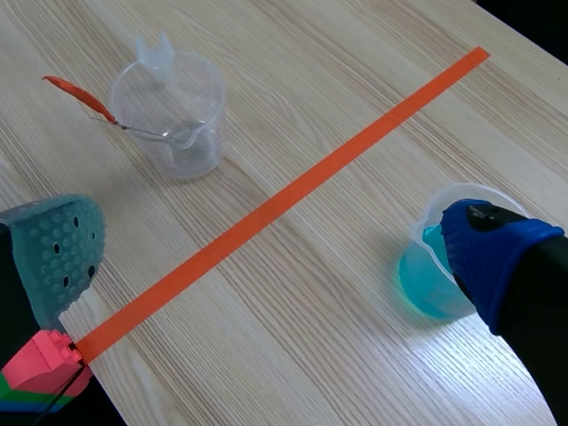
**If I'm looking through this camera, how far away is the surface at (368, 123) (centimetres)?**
Looks like 44.2 cm.

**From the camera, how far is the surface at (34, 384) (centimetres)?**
Depth: 29.4 cm.

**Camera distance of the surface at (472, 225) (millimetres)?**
The surface at (472, 225) sits about 97 mm away.

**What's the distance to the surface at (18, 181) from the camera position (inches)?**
16.0 in from the camera.

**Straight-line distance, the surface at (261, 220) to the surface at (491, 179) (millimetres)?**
It comes to 240 mm.

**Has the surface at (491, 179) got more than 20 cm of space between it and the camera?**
yep

